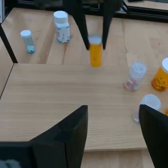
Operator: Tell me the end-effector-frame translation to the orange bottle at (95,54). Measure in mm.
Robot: Move 17 mm left, 12 mm up and 179 mm forward.
